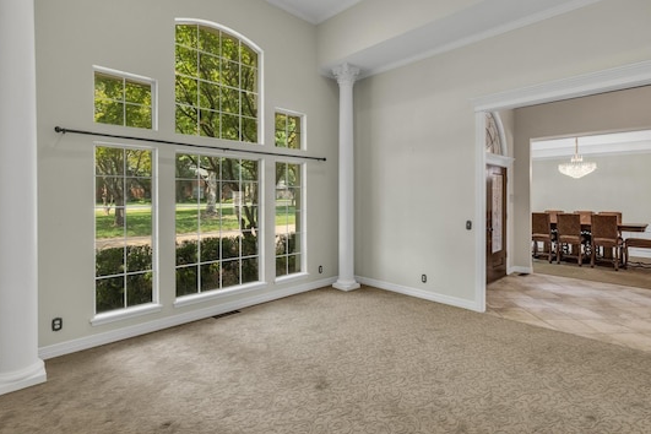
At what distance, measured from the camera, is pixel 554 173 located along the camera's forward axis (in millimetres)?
9759

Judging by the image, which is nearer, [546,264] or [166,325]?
[166,325]

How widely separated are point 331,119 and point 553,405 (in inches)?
177

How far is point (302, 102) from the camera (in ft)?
16.5

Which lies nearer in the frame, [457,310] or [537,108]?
[457,310]

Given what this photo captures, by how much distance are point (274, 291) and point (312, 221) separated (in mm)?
1165

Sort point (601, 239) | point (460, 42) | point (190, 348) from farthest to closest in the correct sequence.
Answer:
point (601, 239) > point (460, 42) > point (190, 348)

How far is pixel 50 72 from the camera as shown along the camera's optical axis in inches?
120

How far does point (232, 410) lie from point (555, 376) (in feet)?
8.00

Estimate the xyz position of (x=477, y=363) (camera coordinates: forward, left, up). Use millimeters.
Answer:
(2870, -1306, -1243)

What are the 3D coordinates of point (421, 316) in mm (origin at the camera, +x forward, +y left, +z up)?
(4030, -1153, -1181)

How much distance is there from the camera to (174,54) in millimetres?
3798

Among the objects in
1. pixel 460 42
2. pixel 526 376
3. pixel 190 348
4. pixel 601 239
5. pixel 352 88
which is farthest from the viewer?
pixel 601 239

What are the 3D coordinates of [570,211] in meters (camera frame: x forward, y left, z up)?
(9.49, -7.21, 0.17)

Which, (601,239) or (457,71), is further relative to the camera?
(601,239)

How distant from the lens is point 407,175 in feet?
16.0

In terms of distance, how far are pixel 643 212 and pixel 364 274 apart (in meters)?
7.98

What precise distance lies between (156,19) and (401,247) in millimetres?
4119

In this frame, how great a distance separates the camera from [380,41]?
13.9 ft

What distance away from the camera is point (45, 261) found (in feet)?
10.2

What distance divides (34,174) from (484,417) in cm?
367

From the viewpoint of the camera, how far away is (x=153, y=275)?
3.80 m

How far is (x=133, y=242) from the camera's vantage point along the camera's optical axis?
12.1 ft
